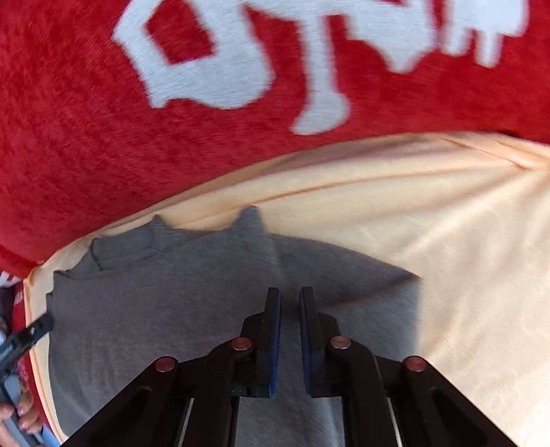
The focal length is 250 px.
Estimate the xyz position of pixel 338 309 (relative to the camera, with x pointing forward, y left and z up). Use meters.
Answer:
(0.130, -0.035, -0.047)

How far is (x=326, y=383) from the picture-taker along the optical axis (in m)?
0.066

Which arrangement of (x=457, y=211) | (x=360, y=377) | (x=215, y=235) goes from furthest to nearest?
(x=215, y=235) > (x=457, y=211) > (x=360, y=377)

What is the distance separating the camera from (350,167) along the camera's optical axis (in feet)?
0.550

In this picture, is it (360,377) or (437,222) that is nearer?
(360,377)

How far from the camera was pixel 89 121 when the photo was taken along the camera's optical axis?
0.110 metres

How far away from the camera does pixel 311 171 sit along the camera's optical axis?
174mm

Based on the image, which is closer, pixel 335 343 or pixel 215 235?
pixel 335 343

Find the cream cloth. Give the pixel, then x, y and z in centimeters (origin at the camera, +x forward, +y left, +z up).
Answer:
[495, 260], at (12.5, -15.8, -2.6)

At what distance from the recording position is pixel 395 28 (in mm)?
77

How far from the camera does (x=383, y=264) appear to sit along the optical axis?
0.141 meters

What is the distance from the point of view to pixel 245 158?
0.566 feet

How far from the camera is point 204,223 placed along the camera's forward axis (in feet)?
0.656

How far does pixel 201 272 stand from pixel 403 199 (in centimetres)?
15.5

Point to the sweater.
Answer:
(153,313)

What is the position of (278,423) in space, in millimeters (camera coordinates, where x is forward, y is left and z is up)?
(105, 0, -109)

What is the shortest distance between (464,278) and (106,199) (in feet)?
0.960

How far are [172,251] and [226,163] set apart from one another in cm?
8.7
